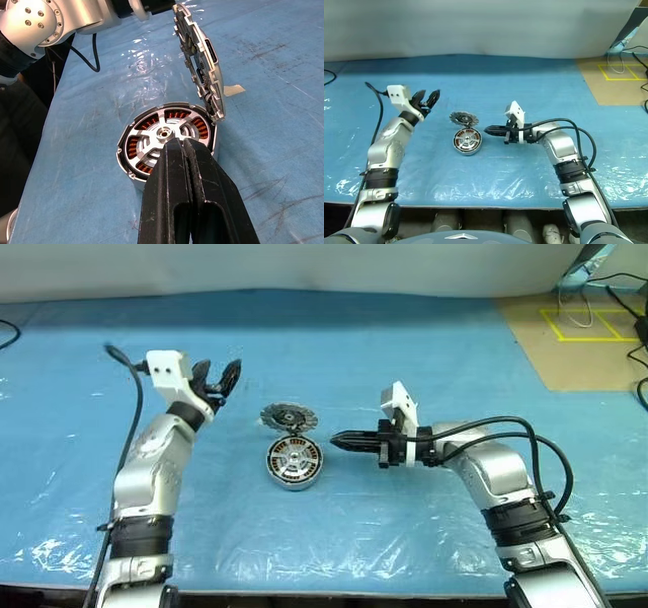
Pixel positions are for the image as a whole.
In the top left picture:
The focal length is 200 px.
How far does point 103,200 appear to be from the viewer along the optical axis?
0.656ft

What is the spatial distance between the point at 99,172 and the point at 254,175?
0.525ft

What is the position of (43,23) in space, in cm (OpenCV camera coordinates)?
(-11.7, -10.0, 19.8)

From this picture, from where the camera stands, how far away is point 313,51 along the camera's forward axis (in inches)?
10.47

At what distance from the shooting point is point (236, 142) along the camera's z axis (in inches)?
7.82

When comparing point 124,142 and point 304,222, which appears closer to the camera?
point 304,222

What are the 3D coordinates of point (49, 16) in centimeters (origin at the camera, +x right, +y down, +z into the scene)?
(-11.0, -10.6, 19.7)

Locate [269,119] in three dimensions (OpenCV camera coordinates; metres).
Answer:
(0.113, -0.004, 0.206)

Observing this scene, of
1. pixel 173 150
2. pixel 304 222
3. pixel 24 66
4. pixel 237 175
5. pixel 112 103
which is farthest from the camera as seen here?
pixel 112 103

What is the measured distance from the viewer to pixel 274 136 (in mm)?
190

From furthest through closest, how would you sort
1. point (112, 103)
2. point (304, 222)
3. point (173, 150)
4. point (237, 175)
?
point (112, 103) → point (237, 175) → point (304, 222) → point (173, 150)

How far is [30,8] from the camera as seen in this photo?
7.54 inches

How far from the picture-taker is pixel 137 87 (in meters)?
0.336

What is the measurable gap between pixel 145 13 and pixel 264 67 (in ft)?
0.575

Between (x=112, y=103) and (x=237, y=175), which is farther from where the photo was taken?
(x=112, y=103)

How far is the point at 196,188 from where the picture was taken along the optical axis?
66 mm

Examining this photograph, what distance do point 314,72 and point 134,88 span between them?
0.248 m

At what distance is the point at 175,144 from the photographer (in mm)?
90

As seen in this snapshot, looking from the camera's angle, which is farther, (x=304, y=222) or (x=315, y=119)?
(x=315, y=119)

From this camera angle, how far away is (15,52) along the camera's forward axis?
208 mm

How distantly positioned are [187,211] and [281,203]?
0.124 m

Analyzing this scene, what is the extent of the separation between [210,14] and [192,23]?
16.91 inches

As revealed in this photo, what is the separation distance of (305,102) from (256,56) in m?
0.118
